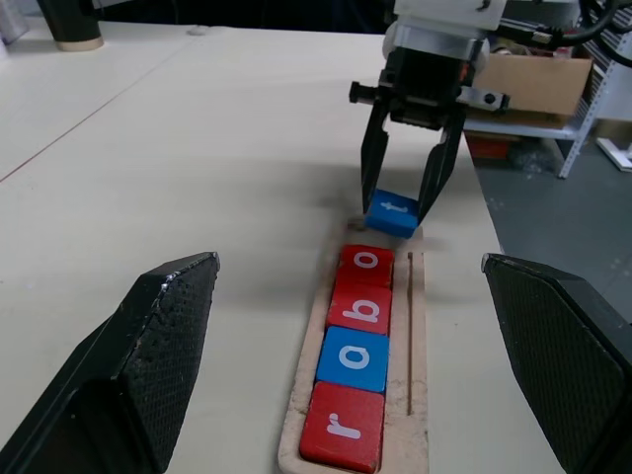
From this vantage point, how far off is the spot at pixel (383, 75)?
23.4 centimetres
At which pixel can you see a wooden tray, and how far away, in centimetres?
(420, 326), 20.9 centimetres
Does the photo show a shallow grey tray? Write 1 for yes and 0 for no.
0
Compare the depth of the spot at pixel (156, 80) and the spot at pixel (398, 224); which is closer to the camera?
The spot at pixel (398, 224)
